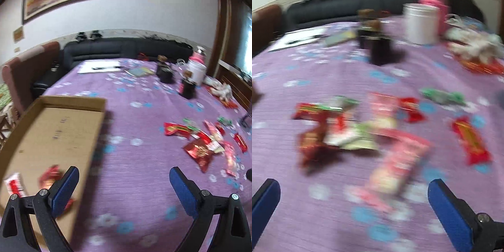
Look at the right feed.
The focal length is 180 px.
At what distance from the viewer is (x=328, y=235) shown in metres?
0.139

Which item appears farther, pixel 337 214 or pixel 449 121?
pixel 449 121

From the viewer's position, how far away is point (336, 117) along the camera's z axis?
0.234 metres

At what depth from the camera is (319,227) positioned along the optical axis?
145 mm

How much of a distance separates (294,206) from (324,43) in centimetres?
46.9

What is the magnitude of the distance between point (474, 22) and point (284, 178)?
128.2cm

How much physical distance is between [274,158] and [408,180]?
0.174 meters

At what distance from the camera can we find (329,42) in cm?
47.2

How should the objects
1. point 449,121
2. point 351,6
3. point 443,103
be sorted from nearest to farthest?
1. point 449,121
2. point 443,103
3. point 351,6

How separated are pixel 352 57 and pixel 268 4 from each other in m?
1.967

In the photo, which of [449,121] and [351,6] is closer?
[449,121]

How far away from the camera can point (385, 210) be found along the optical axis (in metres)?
0.158

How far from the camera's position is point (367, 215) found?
15.4cm

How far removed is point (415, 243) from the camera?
5.22 inches

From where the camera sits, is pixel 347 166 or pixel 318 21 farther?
pixel 318 21

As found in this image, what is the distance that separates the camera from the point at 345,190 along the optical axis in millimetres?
174

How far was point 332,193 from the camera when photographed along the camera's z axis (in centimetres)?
17.2

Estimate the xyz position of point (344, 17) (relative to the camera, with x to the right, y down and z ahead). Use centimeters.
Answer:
(-25.1, -91.8, 126.2)

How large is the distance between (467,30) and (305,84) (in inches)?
17.10

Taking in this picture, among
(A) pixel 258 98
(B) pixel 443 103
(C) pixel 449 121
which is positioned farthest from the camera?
(A) pixel 258 98

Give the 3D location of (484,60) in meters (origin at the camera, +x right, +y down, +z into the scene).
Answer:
(0.256, -0.150, 0.336)

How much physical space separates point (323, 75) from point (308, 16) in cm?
138.6

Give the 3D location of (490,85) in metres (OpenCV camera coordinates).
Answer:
(0.226, -0.079, 0.290)
